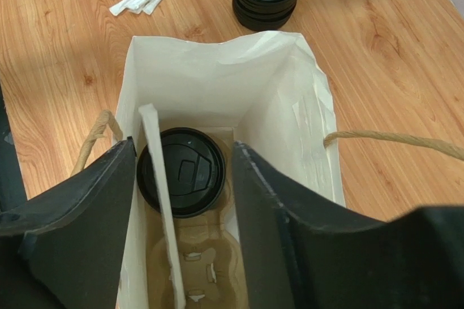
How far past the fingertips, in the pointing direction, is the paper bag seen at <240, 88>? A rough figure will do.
13 cm.
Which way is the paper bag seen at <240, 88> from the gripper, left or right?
Right.
